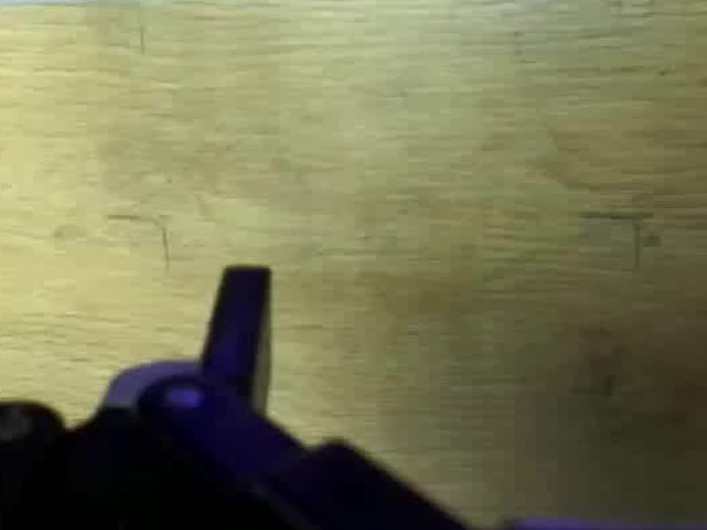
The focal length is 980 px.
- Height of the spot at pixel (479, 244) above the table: 0.0 centimetres
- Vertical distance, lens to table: 28.9 centimetres
